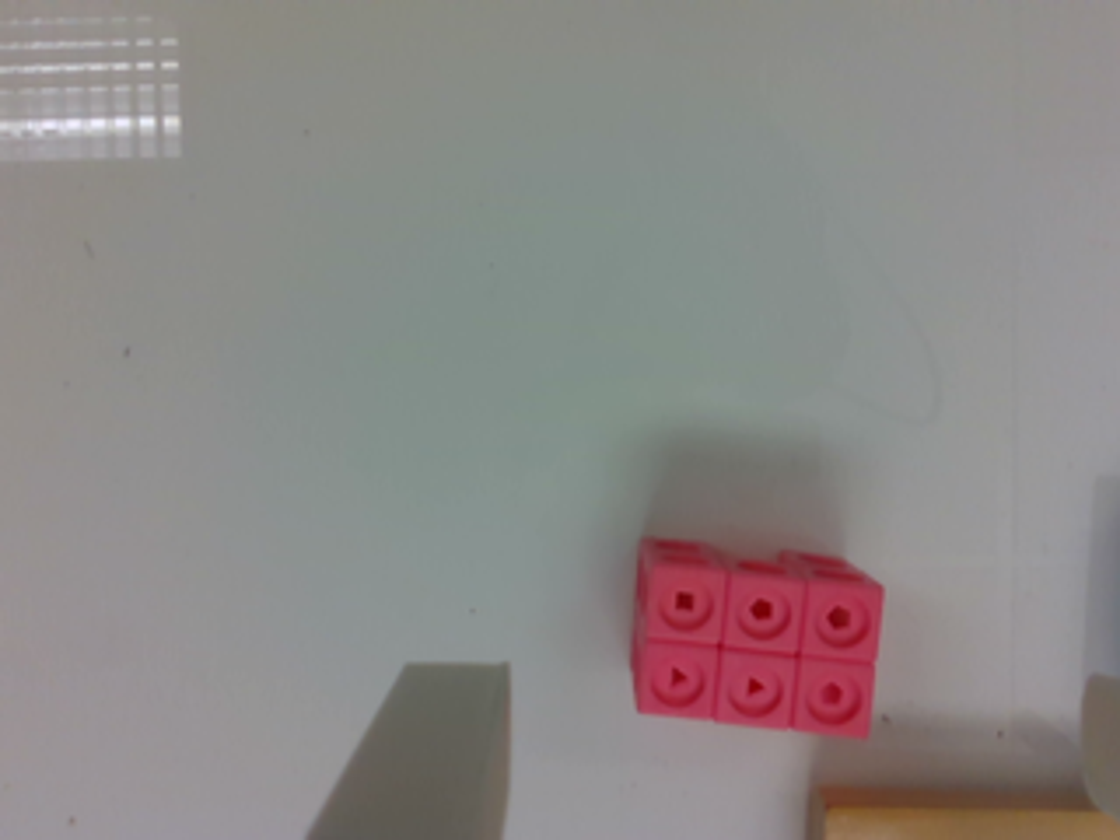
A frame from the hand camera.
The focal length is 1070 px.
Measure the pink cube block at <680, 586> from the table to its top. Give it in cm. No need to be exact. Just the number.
4
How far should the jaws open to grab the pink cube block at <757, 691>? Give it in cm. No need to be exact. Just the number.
2
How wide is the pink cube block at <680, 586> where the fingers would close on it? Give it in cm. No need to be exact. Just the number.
2
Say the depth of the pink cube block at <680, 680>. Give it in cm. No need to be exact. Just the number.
28
